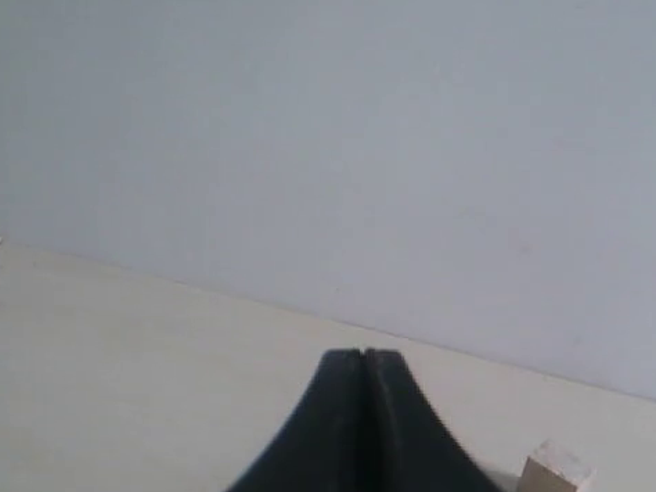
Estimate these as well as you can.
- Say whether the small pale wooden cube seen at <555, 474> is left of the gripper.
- no
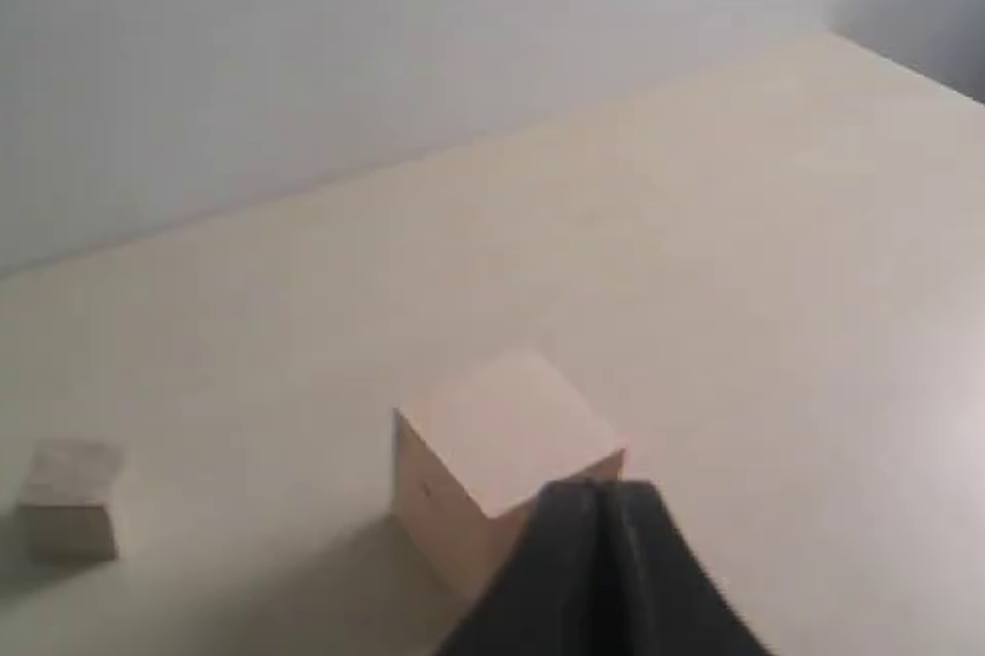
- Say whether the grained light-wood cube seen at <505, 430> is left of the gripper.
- yes
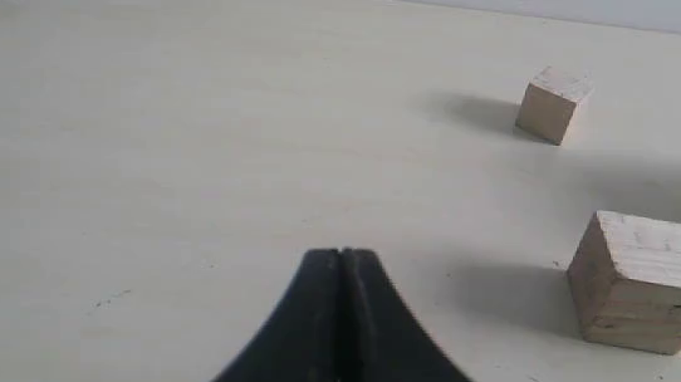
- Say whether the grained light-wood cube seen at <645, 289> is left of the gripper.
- no
